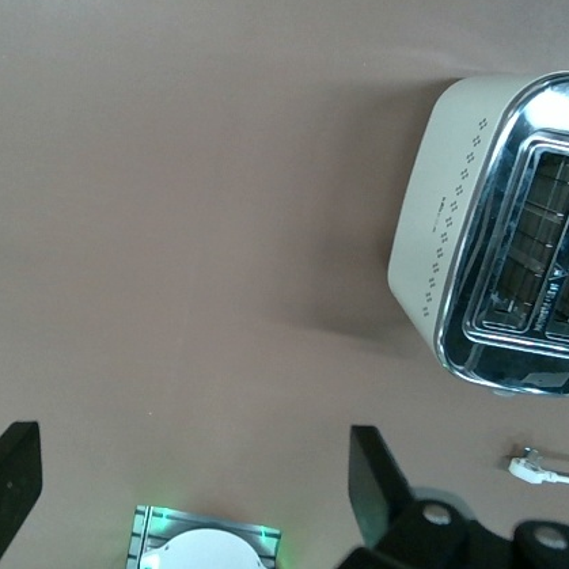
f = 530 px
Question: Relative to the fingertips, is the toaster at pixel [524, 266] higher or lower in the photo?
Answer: higher

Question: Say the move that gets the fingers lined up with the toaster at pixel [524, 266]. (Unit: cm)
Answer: right: 24.5 and up: 1.3

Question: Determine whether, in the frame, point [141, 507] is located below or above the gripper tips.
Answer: below

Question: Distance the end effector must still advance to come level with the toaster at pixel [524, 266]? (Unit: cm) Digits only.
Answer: 25.5

